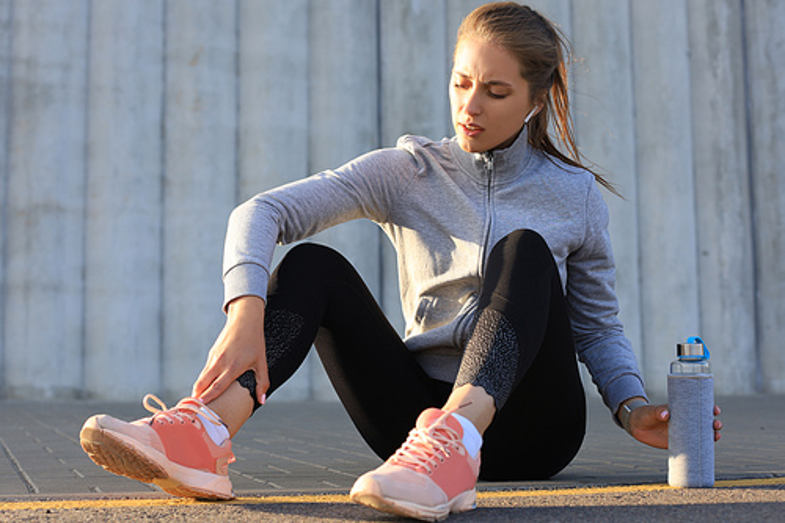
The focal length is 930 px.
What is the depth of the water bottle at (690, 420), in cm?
154.3
